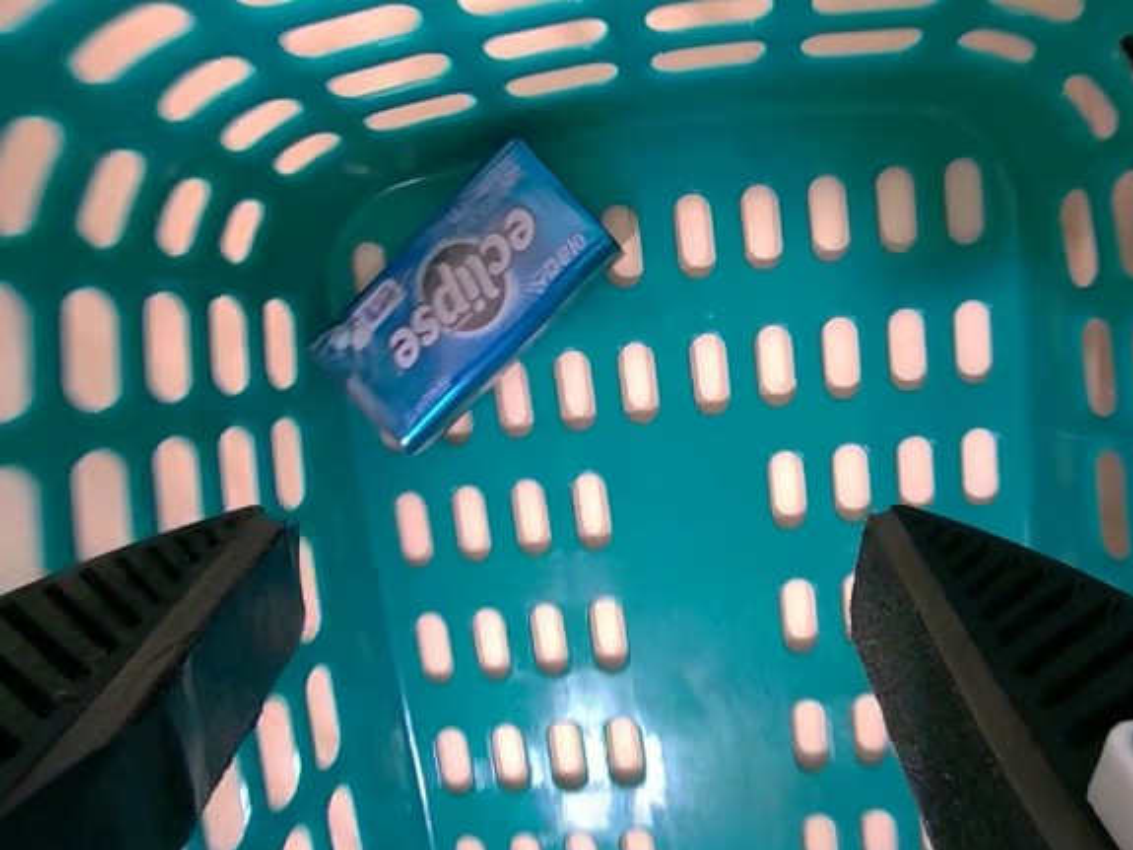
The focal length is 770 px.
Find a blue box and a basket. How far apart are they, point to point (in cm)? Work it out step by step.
Blue box: at (483, 277), depth ~ 19.4 cm
Basket: at (938, 237), depth ~ 20.8 cm
Difference in the image plane ~ 12.2 cm
Depth difference = 20.8 - 19.4 = 1.4 cm
Distance = sqrt(difference in the image plane**2 + depth difference**2) = sqrt(12.2**2 + 1.4**2) = 12.3 cm
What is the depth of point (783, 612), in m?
0.226
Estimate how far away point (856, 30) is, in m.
0.167
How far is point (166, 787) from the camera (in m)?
0.079
